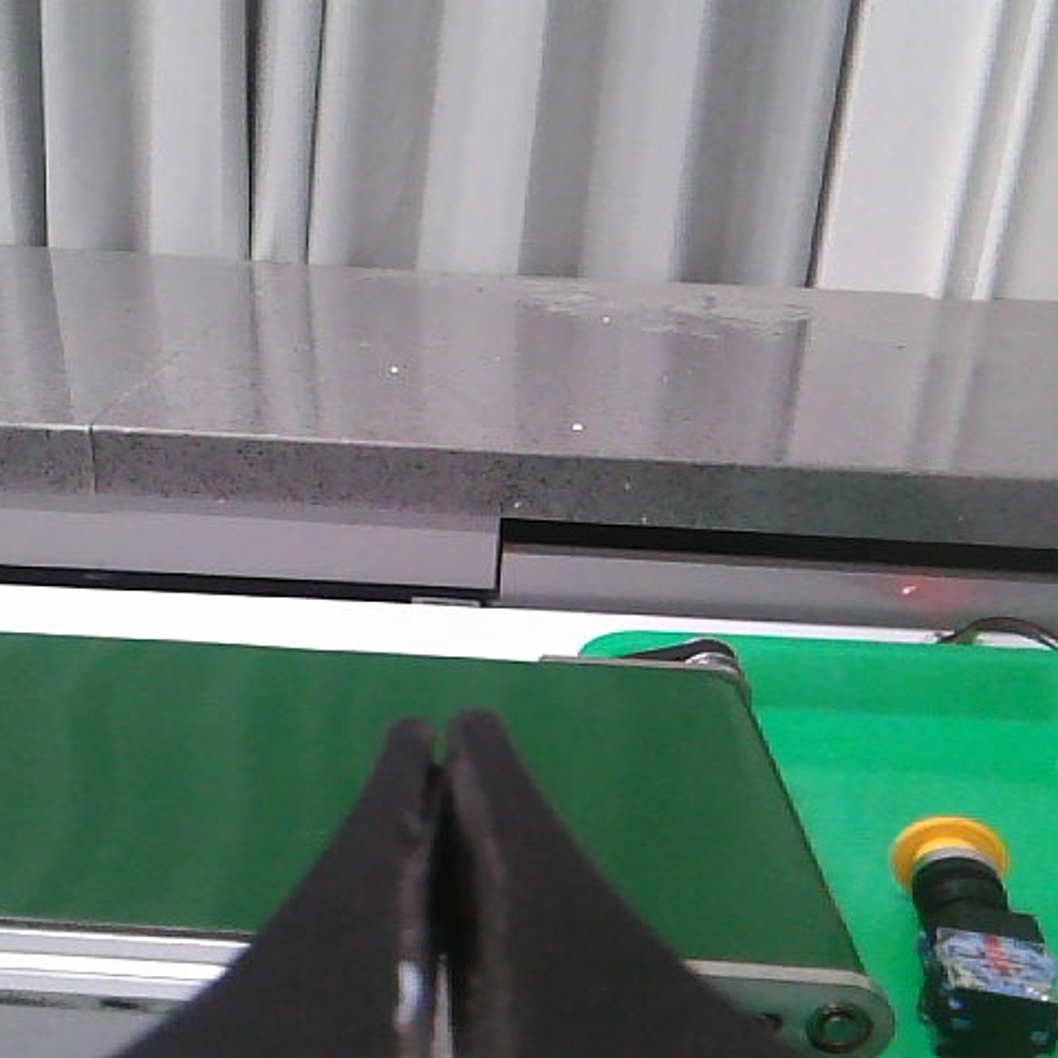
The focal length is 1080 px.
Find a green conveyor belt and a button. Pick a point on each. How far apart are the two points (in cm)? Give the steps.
Green conveyor belt: at (184, 772), depth ≈ 33.8 cm
Button: at (979, 920), depth ≈ 34.9 cm
Offset in the image plane ≈ 25.6 cm
Depth offset = 34.9 - 33.8 = 1.1 cm
Straight-line distance = √(offset in the image plane² + depth offset²) = √(25.6² + 1.1²) = 25.6 cm
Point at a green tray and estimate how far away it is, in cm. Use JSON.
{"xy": [1043, 763], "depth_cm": 48.4}
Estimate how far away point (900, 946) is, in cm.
38.0
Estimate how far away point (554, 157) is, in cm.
112.2
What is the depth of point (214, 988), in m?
0.068
